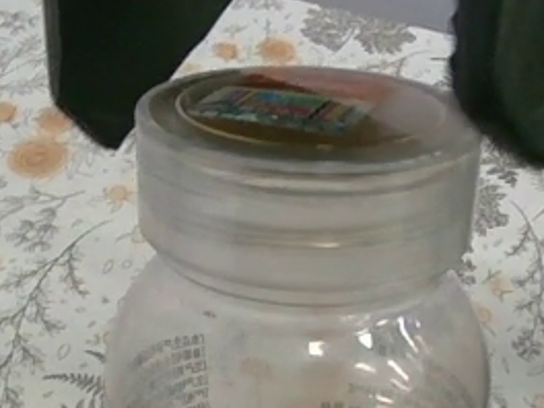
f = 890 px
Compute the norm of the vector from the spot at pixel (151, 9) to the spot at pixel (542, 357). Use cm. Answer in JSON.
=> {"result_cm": 42.1}
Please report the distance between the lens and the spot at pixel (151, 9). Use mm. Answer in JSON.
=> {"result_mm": 145}
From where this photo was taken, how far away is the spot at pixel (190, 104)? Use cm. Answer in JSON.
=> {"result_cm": 10.2}
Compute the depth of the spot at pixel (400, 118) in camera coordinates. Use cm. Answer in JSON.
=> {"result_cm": 10.0}
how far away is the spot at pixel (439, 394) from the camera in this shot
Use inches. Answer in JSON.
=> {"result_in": 3.9}
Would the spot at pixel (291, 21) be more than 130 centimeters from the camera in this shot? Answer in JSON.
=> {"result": false}
